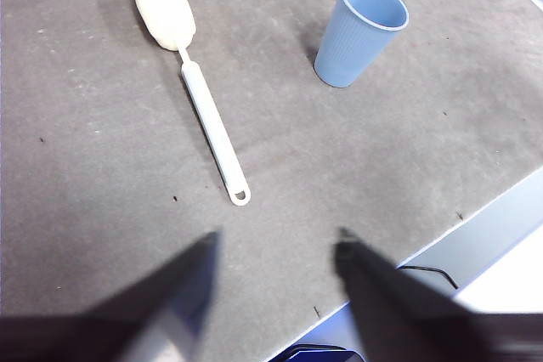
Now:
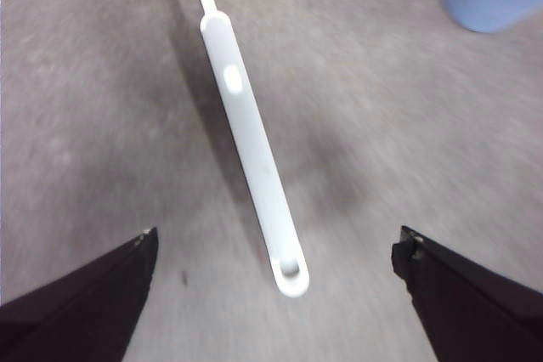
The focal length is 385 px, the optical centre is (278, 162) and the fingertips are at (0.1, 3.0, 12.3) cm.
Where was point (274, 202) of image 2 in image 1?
[229, 157]
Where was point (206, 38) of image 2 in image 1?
[185, 74]
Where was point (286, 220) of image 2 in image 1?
[237, 167]
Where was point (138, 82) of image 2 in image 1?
[142, 97]
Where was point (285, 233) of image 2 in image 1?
[236, 173]
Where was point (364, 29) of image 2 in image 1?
[273, 81]
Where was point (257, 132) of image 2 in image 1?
[218, 120]
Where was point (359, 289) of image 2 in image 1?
[279, 205]
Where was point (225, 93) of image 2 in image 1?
[197, 101]
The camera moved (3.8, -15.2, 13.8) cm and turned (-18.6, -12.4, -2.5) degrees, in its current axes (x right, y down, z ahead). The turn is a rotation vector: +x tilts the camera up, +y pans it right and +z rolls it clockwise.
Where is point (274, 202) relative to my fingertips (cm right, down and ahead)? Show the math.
Same point in image 1: (229, 157)
Lens distortion: small
Corrected for the turn = (229, 157) rotated by (18.6, 12.4, 2.5) degrees = (316, 26)
Shift in y = 26 - 202 = -176 px
Pixels from centre = 26 - 162 = -136 px
Depth = (focal length * move down - pixels from centre * move ahead) / shift = (385 * (-15.2) - (-136) * 13.8) / (-176) = (-5852 - (-1876.8)) / (-176) = -3975.2 / (-176) = 22.6 cm
Right of the camera = (x - centre x) * depth / focal length = (274 - 278) * 22.6 / 385 = -0.2 cm
Down from the camera = (y - centre y) * depth / focal length = (202 - 162) * 22.6 / 385 = 2.3 cm
Offset = (right, down, depth) - fingertips = (-0.2, 2.3, 22.6) - (0.1, 3.0, 12.3) = (-0.3, -0.7, 10.3) cm
Would closing now pinch that exact spot? no
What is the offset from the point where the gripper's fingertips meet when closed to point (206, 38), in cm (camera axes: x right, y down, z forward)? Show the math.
Same point in image 1: (185, 74)
Lens distortion: small
Corrected for the turn = (185, 74) rotated by (18.6, 12.4, 2.5) degrees = (271, -72)
Shift in y = -72 - 38 = -110 px
Pixels from centre = -72 - 162 = -234 px
Depth = (focal length * move down - pixels from centre * move ahead) / shift = (385 * (-15.2) - (-234) * 13.8) / (-110) = (-5852 - (-3229.2)) / (-110) = -2622.8 / (-110) = 23.8 cm
Right of the camera = (x - centre x) * depth / focal length = (206 - 278) * 23.8 / 385 = -4.5 cm
Down from the camera = (y - centre y) * depth / focal length = (38 - 162) * 23.8 / 385 = -7.7 cm
Offset = (right, down, depth) - fingertips = (-4.5, -7.7, 23.8) - (0.1, 3.0, 12.3) = (-4.6, -10.7, 11.5) cm
Would closing now pinch that exact spot? no
